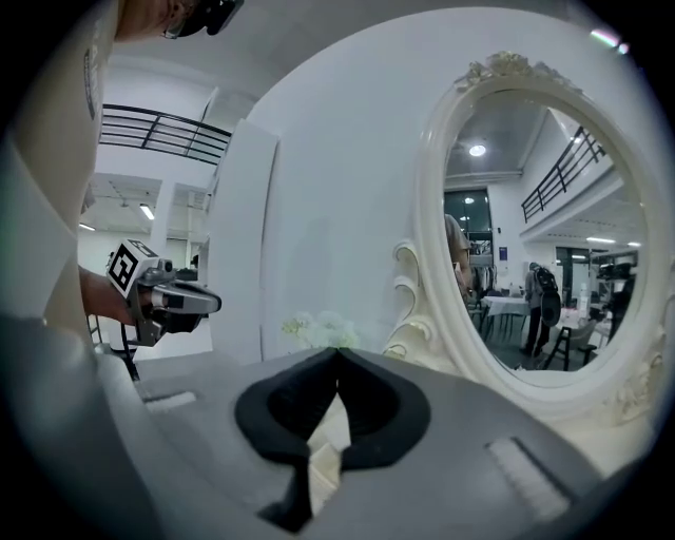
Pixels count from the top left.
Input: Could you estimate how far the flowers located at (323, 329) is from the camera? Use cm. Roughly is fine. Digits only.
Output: 26
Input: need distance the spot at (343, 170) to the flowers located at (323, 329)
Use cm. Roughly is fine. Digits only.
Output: 45
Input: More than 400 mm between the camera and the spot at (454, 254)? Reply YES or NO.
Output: NO.
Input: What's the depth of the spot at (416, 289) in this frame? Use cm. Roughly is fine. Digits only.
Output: 25
